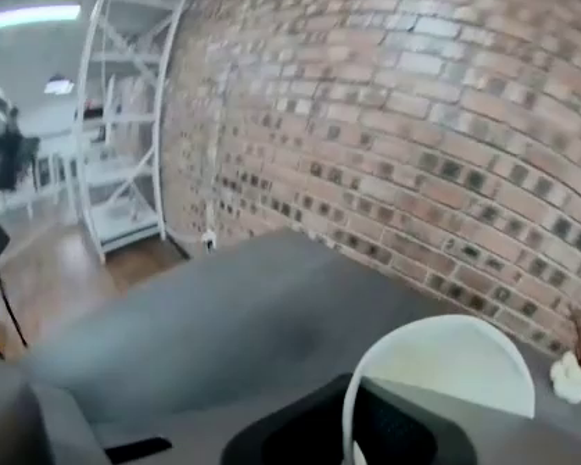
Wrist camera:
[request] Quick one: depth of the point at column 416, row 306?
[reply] 0.39 metres
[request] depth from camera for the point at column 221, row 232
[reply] 1.17 metres
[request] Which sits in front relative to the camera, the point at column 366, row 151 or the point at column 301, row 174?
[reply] the point at column 366, row 151
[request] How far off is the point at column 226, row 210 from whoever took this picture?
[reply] 1.08 metres
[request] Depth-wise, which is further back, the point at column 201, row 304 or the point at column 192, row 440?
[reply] the point at column 201, row 304
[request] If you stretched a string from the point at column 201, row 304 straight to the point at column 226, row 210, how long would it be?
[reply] 0.80 metres
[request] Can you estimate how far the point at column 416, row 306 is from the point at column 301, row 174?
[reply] 0.55 metres
